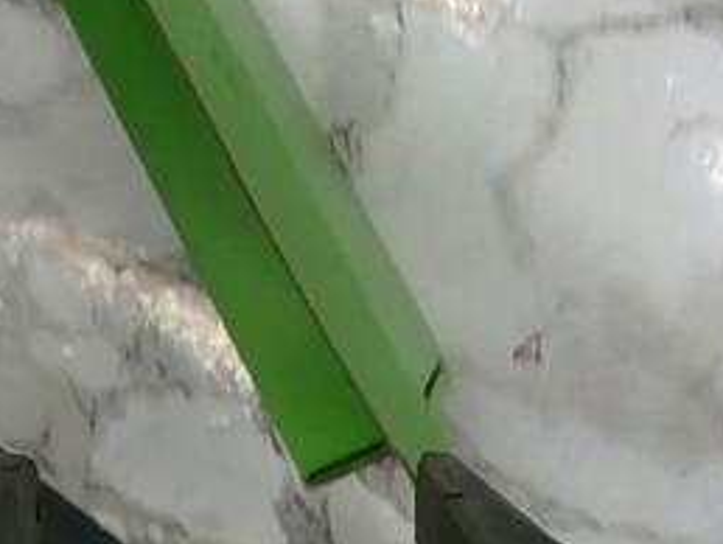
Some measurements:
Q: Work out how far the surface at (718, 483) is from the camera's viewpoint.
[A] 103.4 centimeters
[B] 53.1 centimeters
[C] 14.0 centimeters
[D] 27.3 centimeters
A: D
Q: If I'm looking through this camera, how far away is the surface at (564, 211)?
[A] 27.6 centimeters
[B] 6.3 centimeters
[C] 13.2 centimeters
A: A
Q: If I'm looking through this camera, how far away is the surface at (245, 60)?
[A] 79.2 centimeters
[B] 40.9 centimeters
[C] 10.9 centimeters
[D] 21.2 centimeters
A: D
